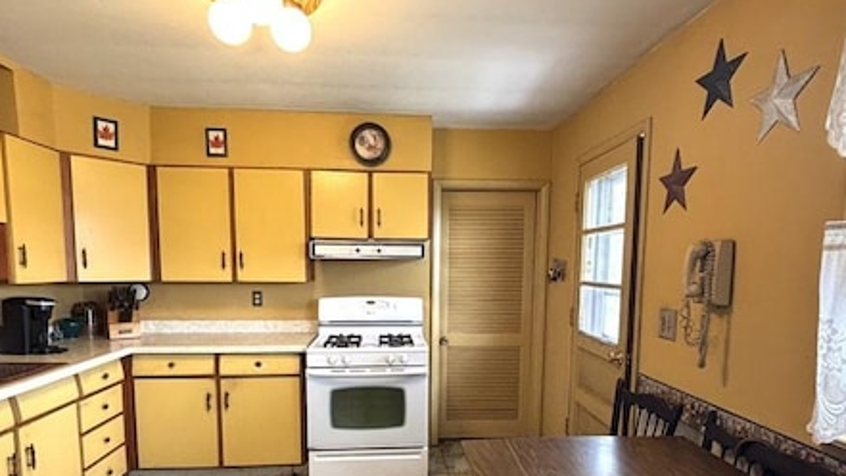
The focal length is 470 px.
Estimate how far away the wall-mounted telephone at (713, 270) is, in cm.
173.1
